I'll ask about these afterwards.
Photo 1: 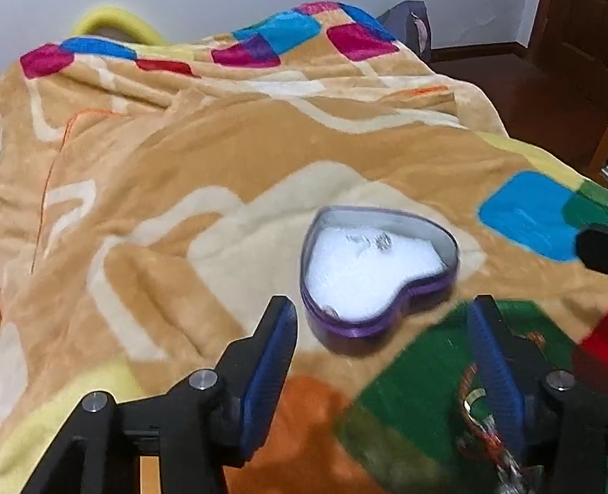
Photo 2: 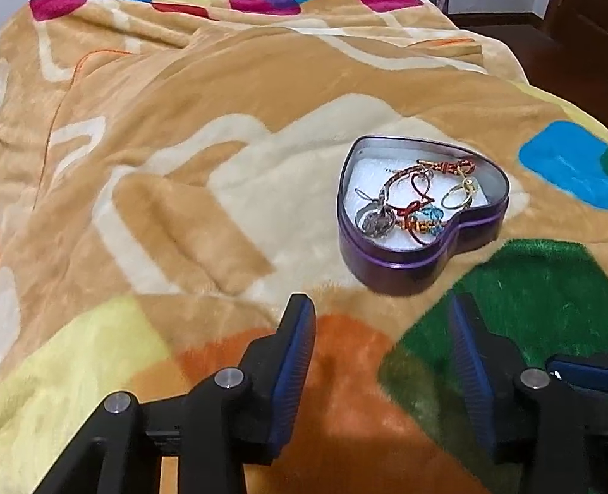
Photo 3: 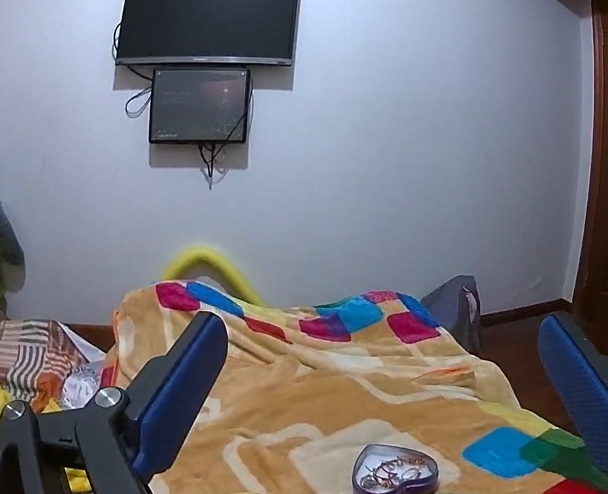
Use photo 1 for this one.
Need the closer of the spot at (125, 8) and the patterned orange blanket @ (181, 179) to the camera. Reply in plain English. The patterned orange blanket @ (181, 179) is nearer the lens.
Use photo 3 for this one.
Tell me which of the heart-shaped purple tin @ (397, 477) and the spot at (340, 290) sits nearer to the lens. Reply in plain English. the heart-shaped purple tin @ (397, 477)
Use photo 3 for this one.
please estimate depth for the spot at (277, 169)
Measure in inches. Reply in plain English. It's 62.3 inches away.
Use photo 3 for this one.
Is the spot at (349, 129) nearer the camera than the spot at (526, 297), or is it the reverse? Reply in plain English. The nearer one is the spot at (349, 129).
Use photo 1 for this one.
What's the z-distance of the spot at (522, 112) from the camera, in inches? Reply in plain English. About 56.7 inches.
